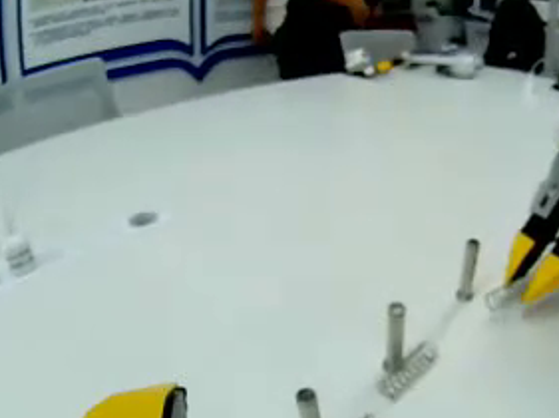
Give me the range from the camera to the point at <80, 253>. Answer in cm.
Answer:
roughly 46.0cm
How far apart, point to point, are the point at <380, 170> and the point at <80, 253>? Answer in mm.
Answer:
roughly 429mm
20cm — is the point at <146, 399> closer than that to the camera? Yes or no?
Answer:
yes
